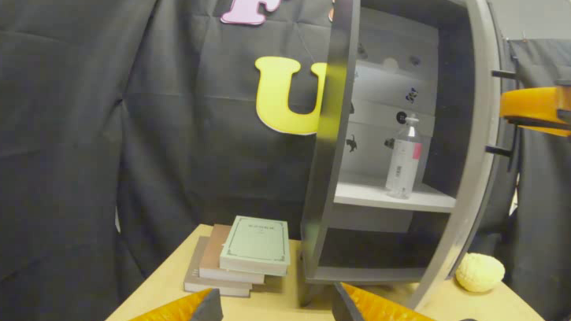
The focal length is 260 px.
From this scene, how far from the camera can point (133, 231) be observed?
35.46 inches

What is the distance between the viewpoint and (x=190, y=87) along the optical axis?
0.884 meters

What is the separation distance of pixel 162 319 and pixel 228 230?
731 mm

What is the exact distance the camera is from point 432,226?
63.7cm

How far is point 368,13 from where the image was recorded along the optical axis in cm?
69.5

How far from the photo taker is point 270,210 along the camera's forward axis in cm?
95.5

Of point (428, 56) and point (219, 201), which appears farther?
point (219, 201)

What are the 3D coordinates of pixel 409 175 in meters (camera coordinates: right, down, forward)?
(0.278, 0.036, 0.517)

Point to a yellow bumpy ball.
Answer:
[480, 271]

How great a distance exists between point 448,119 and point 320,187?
1.588 feet

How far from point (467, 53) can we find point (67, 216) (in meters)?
1.340

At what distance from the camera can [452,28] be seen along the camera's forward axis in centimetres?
58.0

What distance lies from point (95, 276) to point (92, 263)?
69 millimetres

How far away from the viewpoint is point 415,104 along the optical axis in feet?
2.422

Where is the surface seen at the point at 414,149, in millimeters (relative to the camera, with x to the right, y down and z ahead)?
(288, -30, 509)

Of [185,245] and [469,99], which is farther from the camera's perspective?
[185,245]

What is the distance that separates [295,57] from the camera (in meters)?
0.891
